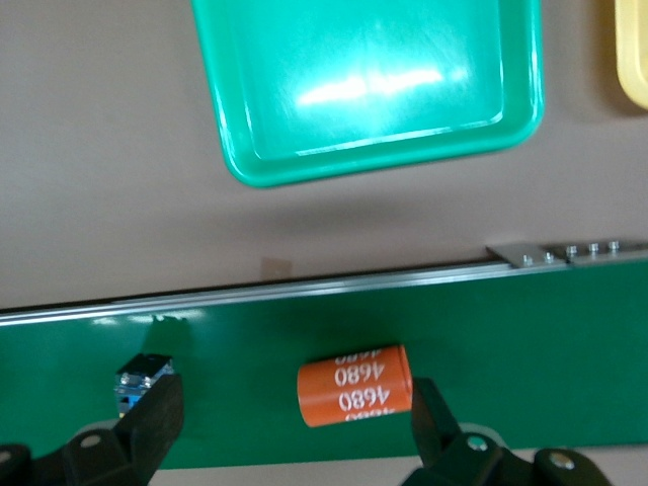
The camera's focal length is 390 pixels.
which direction should the robot hand go, and how much, to face the green tray at pixel (329,88) straight on
(Unit: cm) Round it.
Answer: Right by 1 cm, up by 17 cm.
Left or right: where is the orange cylinder at pixel (360,385) relative to the jaws?
Answer: Right.
Where along the depth axis is the orange cylinder at pixel (360,385), counting from the camera, in cm? Round it.
Answer: 28 cm.
How far in front of the end effector tip, along its axis, is the green tray at pixel (329,88), in cm? Round it.
Answer: 18 cm.
